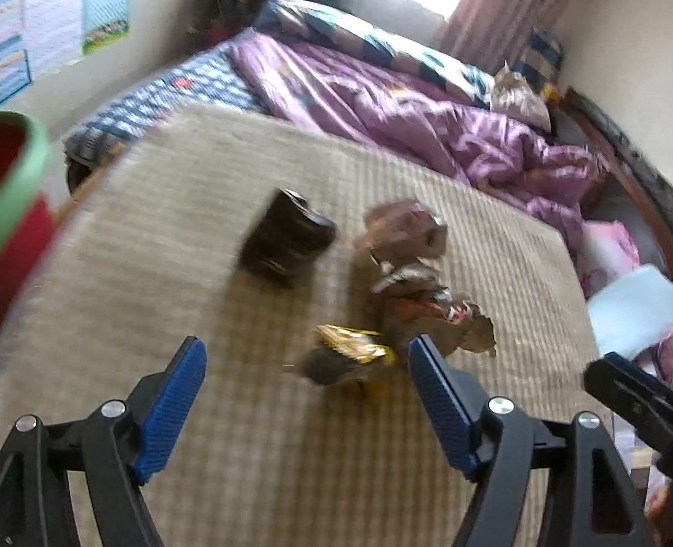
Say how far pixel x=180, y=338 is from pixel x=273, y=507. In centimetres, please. 10.6 centimetres
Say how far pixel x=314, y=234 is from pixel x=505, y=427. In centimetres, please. 16.1 centimetres
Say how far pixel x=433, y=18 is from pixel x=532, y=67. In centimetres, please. 88.2 centimetres
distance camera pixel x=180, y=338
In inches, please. 6.7 inches
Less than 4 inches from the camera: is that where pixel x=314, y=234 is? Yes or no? no
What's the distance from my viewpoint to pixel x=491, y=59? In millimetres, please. 2072 millimetres
